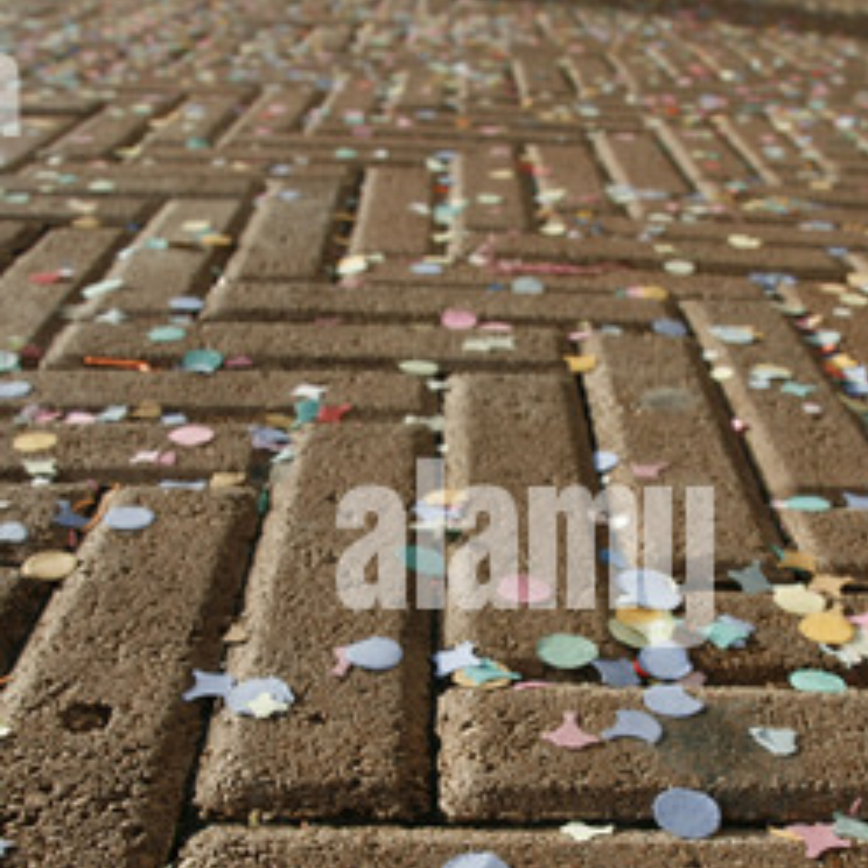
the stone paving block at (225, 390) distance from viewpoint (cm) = 74
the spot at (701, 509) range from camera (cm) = 66
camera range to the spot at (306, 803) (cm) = 51
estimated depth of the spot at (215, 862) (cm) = 49
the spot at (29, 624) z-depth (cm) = 58
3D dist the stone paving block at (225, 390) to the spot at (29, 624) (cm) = 19
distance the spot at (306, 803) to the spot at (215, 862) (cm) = 3
